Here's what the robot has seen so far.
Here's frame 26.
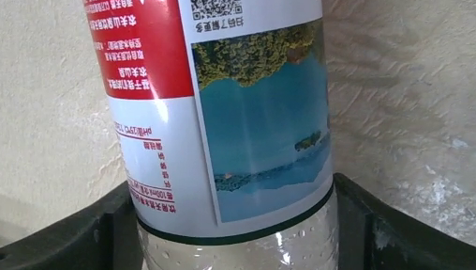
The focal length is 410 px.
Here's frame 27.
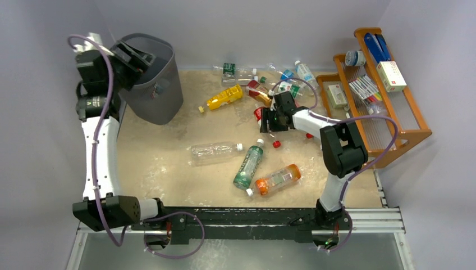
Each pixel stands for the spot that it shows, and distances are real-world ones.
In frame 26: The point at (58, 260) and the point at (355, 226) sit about 7.3 centimetres from each other.
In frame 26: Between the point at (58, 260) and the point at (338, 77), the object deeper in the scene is the point at (338, 77).
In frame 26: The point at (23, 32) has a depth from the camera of 16.6 centimetres.
